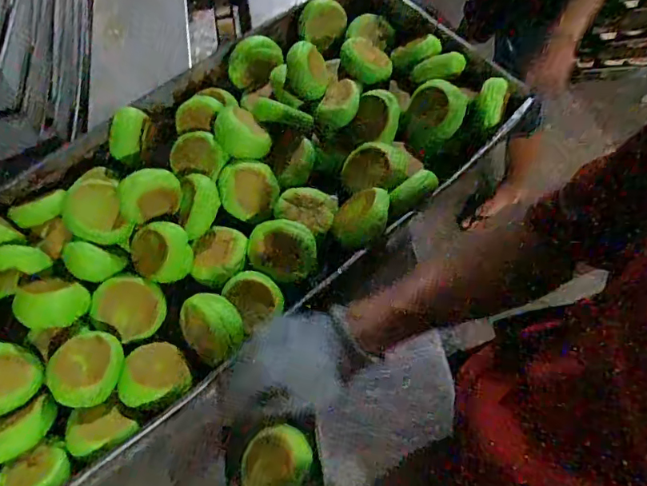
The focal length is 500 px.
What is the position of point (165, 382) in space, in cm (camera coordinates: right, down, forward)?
(-17.7, 15.4, 54.4)

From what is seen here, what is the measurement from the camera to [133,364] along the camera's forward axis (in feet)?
1.783

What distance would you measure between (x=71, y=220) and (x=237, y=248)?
203 mm

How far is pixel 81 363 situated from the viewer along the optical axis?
1.696ft

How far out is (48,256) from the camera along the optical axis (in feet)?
1.879

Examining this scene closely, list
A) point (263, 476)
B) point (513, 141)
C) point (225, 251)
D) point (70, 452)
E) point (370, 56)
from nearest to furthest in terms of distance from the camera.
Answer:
point (70, 452)
point (263, 476)
point (225, 251)
point (513, 141)
point (370, 56)

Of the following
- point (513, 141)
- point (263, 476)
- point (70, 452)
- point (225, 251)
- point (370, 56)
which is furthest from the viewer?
point (370, 56)

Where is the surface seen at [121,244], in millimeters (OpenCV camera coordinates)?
(-241, 0, 578)

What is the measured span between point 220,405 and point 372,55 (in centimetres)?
52.2

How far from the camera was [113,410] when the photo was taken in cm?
51.4

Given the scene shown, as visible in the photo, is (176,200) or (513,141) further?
(513,141)

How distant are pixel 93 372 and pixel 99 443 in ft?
0.239

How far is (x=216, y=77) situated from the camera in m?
0.715

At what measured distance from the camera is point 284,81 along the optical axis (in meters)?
0.688

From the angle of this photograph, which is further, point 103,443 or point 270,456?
point 270,456

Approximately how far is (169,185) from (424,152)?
0.340m

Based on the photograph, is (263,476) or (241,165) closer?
(263,476)

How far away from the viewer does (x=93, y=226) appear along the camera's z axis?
0.572 m

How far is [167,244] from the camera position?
0.582 m

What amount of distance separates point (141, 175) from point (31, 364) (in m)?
0.239

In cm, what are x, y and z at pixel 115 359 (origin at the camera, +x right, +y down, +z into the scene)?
(-22.8, 12.6, 53.2)

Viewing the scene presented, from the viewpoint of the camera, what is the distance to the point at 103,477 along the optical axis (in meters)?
0.512

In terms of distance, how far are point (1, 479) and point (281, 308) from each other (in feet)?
1.079
